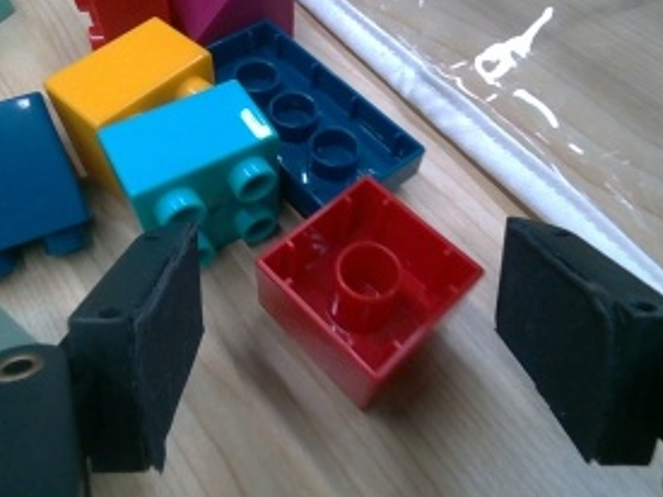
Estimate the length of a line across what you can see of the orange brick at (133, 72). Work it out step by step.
Actual size: about 3.6 cm
Opposite edges: (75, 148), (170, 26)
Size in the image = sqrt((170 - 75)^2 + (148 - 26)^2) = 155 px
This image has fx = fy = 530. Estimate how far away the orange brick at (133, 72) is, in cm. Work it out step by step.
Distance from the camera = focal length * actual size / size in the image = 530 * 3.6 / 155 = 12.3 cm
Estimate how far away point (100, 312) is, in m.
0.063
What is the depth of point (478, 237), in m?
0.131
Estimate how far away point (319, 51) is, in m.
0.167
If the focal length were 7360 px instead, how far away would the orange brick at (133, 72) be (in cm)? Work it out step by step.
Distance from the camera = focal length * actual size / size in the image = 7360 * 3.6 / 155 = 170.9 cm
